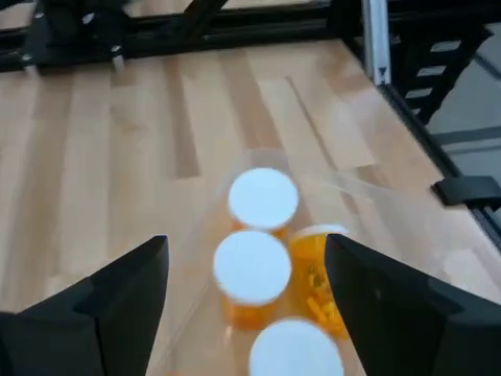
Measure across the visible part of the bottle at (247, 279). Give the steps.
Real size ≈ 4.1 cm
Edges: (215, 279), (289, 279)
Size in pixels = 289 - 215 = 74 px
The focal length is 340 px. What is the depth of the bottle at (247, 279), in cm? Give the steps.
Depth = focal length · real size / size in pixels = 340 · 4.1 / 74 = 18.8 cm
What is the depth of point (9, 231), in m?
0.290
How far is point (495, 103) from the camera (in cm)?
173.7
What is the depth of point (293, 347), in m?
0.166
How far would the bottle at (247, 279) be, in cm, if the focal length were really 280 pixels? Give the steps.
Depth = focal length · real size / size in pixels = 280 · 4.1 / 74 = 15.5 cm
